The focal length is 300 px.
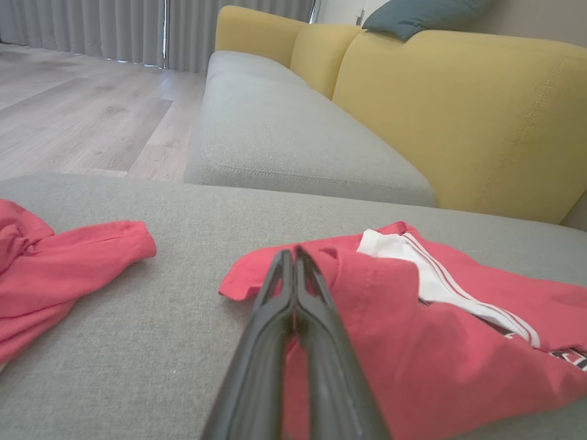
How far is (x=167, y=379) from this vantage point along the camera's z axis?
0.17m

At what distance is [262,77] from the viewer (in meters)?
1.40

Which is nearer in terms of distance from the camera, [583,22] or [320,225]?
[320,225]

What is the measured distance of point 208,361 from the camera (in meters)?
0.18

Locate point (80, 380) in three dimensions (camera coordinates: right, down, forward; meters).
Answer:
(-0.120, 0.091, 0.160)

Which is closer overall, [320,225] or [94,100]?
[320,225]

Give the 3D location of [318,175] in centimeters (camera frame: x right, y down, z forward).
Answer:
(5.0, -8.9, 60.6)

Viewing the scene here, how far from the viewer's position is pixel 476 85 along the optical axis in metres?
0.68

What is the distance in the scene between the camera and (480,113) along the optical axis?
0.65m

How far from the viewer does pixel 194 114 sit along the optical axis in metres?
1.97

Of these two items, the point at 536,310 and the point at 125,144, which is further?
the point at 125,144

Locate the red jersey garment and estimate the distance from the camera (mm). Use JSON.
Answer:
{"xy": [402, 342], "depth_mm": 139}

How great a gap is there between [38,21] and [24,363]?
4.00m

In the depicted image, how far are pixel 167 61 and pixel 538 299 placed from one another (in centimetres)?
375.3

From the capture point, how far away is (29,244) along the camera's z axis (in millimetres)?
204

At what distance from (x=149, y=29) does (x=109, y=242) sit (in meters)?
3.64

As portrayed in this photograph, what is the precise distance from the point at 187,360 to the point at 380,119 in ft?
3.43

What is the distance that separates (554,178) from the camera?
63.0cm
